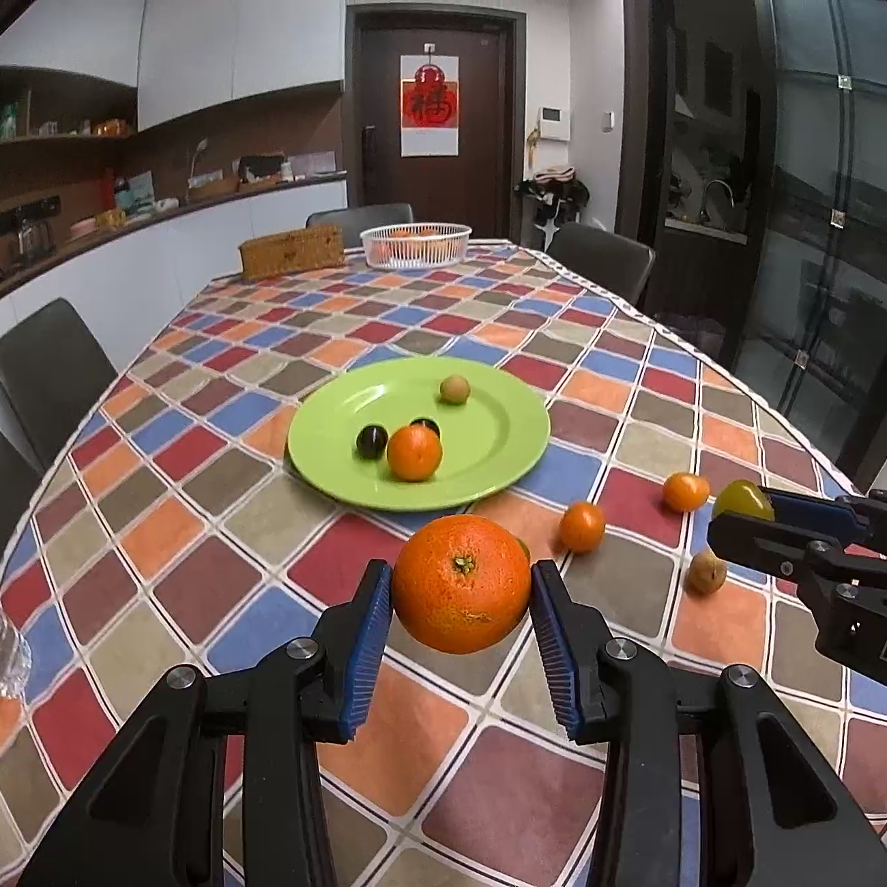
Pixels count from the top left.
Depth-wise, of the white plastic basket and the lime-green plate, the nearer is the lime-green plate.
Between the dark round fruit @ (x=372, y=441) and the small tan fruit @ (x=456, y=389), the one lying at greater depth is the small tan fruit.
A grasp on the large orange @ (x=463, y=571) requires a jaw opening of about 4 centimeters.
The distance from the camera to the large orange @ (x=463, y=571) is 10 centimeters.
